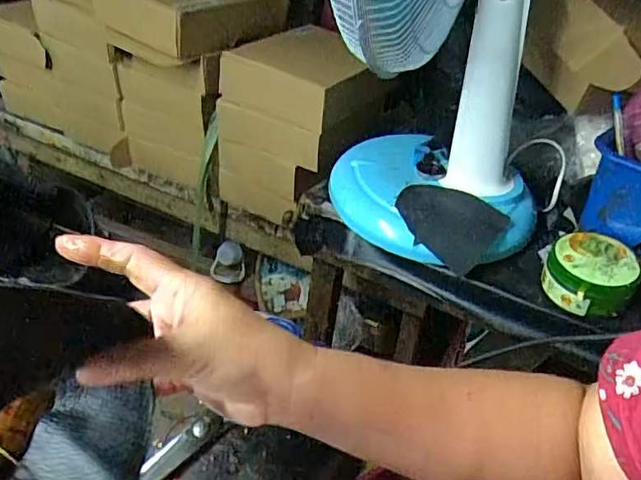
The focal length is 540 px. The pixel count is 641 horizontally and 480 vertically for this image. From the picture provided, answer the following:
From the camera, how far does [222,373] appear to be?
288 millimetres

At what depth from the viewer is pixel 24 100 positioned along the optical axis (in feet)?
4.376

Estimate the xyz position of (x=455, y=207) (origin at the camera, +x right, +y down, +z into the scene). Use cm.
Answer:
(18.0, -4.3, 71.4)

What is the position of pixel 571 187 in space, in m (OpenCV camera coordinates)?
(0.372, -0.077, 0.784)

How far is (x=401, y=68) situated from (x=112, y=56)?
625 mm

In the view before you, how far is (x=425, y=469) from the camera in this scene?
0.323 metres

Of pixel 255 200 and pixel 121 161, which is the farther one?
pixel 121 161

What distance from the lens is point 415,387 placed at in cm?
31.8

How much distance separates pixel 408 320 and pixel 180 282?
0.743 metres

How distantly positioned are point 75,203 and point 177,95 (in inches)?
23.18

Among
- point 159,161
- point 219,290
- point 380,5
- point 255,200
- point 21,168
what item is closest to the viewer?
point 219,290

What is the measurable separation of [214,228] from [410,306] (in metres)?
0.457

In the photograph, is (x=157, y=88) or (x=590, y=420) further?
(x=157, y=88)

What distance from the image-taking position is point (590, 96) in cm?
70.2

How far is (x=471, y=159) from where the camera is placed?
755mm

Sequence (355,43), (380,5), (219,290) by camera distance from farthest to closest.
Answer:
(355,43)
(380,5)
(219,290)

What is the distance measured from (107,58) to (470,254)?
0.771 m

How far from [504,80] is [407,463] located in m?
0.526

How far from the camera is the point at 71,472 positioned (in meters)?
0.258

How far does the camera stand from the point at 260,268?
124.8 cm

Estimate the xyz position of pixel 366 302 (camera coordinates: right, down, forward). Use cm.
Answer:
(9.7, 13.1, 112.2)

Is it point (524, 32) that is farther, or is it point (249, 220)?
point (249, 220)

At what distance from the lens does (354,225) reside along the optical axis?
28.21 inches
